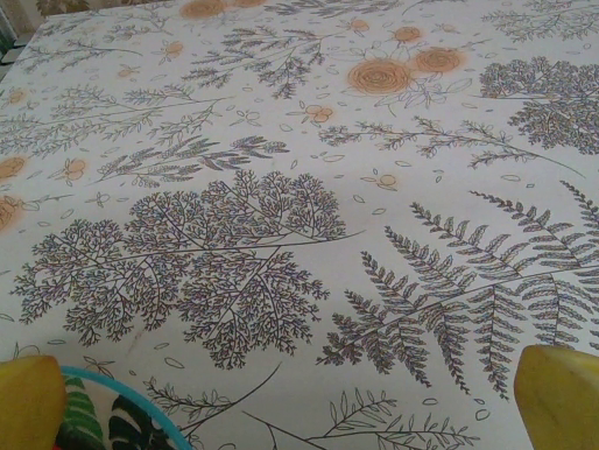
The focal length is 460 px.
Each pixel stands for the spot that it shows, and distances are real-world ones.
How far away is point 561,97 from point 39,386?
0.940 ft

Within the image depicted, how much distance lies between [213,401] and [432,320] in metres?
0.09

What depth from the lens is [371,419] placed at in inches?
6.28

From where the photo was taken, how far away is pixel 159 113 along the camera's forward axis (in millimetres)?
284

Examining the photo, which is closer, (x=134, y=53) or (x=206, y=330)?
(x=206, y=330)

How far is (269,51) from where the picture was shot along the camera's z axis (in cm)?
32.2

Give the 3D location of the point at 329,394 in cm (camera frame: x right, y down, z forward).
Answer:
(1.1, 6.1, 16.6)

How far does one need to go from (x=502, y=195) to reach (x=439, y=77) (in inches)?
4.02

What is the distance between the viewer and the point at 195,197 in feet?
0.77

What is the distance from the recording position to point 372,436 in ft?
0.51

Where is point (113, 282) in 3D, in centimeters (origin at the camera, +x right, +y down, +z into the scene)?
(-8.5, 2.6, 20.4)

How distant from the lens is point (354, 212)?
0.719 ft

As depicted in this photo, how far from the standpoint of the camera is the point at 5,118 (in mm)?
297

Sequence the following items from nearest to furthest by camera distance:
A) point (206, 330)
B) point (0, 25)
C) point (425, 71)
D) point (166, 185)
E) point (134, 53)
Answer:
point (206, 330) → point (166, 185) → point (425, 71) → point (134, 53) → point (0, 25)

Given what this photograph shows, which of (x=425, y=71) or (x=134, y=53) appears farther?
(x=134, y=53)

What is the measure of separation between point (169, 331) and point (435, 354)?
0.344ft

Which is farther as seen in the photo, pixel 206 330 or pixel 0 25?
pixel 0 25

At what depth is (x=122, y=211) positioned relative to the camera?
9.13 inches

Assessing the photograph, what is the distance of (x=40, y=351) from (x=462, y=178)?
20.7 cm

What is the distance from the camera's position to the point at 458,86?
276mm

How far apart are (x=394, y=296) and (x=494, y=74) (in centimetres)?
17.5

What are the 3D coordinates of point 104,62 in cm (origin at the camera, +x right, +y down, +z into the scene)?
(-14.9, -12.4, 33.3)

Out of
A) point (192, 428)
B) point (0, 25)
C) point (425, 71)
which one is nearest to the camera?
point (192, 428)
